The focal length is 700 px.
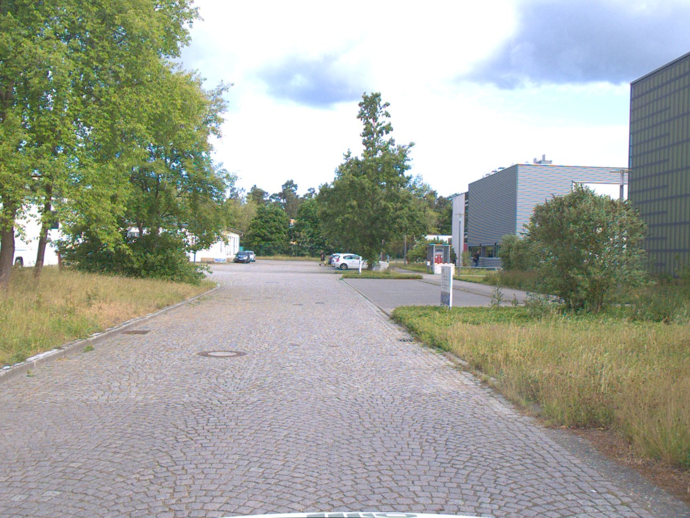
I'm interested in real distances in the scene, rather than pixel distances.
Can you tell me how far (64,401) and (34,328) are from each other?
11.4ft

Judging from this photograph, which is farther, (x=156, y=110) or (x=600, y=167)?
(x=600, y=167)

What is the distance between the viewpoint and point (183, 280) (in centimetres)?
2627

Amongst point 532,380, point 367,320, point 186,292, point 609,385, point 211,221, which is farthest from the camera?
point 211,221

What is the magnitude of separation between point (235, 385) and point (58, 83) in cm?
1100

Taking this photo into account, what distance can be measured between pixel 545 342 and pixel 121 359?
618 centimetres

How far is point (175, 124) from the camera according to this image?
745 inches

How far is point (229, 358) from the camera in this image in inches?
419

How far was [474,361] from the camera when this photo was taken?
10.1 m

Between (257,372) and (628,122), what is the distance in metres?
33.4

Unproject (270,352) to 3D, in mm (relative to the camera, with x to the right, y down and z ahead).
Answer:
(-1211, 1445, 11257)

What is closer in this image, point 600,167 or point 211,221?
point 211,221

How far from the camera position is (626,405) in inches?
239

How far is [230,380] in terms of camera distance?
28.5 feet

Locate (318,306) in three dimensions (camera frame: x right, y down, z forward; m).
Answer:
(-0.82, 1.39, 21.51)

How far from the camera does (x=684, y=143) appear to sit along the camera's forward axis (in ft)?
105

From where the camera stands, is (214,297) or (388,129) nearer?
(214,297)

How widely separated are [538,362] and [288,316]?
1026 cm

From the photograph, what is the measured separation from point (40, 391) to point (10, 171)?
29.3ft

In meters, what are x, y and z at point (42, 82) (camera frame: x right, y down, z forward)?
(-7.20, -4.00, 16.34)

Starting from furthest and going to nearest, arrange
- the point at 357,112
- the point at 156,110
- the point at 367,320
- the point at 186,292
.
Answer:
the point at 357,112
the point at 186,292
the point at 156,110
the point at 367,320

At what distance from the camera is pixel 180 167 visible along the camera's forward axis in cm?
2547

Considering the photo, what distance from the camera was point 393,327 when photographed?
52.7ft
